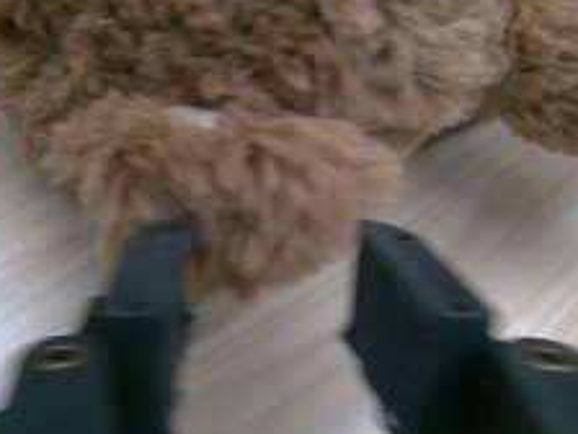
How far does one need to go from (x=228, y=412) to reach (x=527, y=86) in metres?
0.119

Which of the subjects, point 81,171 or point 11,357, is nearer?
point 81,171

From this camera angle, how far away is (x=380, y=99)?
123mm

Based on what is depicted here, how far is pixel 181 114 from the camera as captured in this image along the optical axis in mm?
108

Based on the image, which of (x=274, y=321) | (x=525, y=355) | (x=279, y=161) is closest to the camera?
(x=525, y=355)

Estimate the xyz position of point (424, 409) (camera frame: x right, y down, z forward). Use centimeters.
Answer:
(1.8, 2.7, 7.9)

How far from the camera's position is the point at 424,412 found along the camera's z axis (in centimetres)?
7.9

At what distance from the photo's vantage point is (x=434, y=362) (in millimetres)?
76

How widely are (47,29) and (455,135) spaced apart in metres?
0.160

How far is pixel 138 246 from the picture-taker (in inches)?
3.56

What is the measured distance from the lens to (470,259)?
0.190 m

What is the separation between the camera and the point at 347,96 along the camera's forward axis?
0.391 feet

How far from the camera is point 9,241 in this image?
6.03 inches

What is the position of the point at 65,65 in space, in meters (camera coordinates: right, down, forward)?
(-0.050, -0.034, 0.121)

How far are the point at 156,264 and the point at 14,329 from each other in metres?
0.077

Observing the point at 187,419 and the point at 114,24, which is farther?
the point at 187,419

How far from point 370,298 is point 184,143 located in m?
0.043

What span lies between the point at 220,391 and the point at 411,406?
72 millimetres

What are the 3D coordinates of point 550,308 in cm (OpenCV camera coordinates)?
(8.1, 2.9, 18.5)

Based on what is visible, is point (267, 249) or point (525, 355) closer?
point (525, 355)

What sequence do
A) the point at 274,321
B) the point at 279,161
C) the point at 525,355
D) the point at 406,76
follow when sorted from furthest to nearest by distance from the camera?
the point at 274,321, the point at 406,76, the point at 279,161, the point at 525,355

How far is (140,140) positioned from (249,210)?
0.024 m

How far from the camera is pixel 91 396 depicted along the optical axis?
0.060 meters
